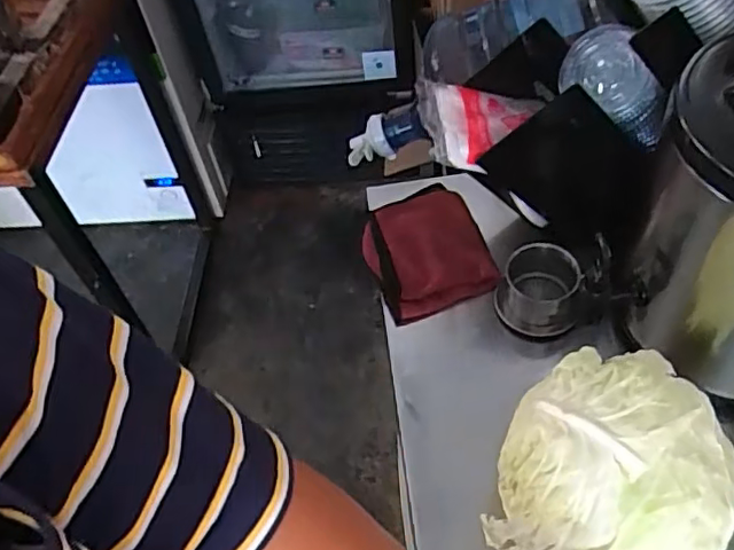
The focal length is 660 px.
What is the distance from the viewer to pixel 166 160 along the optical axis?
1736 millimetres

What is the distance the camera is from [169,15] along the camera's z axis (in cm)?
156.8

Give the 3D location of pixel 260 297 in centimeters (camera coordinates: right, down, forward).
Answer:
(-27.9, 5.9, 178.9)

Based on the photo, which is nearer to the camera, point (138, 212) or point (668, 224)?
point (668, 224)

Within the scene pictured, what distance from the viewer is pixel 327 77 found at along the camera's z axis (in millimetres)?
1755

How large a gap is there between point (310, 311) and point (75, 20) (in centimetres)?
83.3

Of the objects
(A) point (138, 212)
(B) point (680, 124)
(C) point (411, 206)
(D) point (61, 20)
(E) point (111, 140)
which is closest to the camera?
(B) point (680, 124)

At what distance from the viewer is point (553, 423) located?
487 millimetres

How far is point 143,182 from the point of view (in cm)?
178.7

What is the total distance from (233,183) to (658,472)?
1.54m

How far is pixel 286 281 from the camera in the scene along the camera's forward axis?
179.2cm

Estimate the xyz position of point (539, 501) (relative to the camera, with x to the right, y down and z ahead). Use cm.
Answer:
(12.7, 16.6, 47.6)

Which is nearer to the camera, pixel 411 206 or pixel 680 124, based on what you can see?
pixel 680 124

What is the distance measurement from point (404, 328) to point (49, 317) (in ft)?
1.58

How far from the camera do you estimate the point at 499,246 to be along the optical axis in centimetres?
83.7

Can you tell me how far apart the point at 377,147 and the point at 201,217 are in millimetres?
977

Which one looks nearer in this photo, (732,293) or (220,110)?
(732,293)

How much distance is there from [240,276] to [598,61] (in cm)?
138.9

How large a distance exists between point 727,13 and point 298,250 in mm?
1376

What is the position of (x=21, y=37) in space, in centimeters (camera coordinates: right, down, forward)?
(-53.5, -37.1, 106.9)

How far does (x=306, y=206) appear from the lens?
5.895 feet

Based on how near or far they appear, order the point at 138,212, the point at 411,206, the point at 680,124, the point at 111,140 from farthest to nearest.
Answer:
the point at 138,212 > the point at 111,140 > the point at 411,206 > the point at 680,124

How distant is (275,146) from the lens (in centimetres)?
179.7
